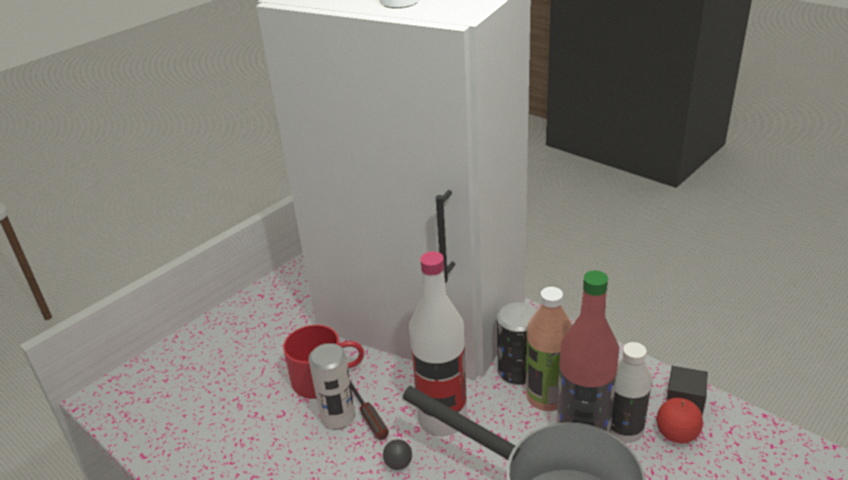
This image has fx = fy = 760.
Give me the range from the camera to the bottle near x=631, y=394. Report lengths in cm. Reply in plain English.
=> In camera coordinates, the bottle near x=631, y=394 has a depth of 104.6cm.
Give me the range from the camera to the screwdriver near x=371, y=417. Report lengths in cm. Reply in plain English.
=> In camera coordinates, the screwdriver near x=371, y=417 has a depth of 114.5cm.
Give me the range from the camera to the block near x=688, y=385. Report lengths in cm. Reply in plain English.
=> In camera coordinates, the block near x=688, y=385 has a depth of 111.6cm.
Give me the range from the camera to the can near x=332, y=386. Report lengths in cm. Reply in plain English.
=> In camera coordinates, the can near x=332, y=386 has a depth of 109.9cm.
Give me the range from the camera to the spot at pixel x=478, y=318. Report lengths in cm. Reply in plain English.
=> In camera coordinates, the spot at pixel x=478, y=318 has a depth of 115.9cm.
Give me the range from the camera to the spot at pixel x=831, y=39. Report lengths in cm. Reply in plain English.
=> In camera coordinates, the spot at pixel x=831, y=39 has a depth of 435.9cm.
